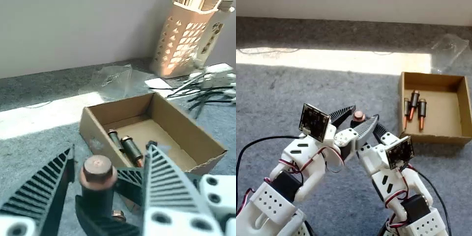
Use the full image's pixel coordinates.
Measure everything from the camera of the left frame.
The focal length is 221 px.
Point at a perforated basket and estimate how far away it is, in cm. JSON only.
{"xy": [184, 34], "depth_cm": 49.6}
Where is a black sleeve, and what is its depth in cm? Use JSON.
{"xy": [99, 196], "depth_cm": 11.8}
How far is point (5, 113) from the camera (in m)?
0.379
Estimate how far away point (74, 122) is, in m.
0.385
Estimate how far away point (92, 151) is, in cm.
33.5
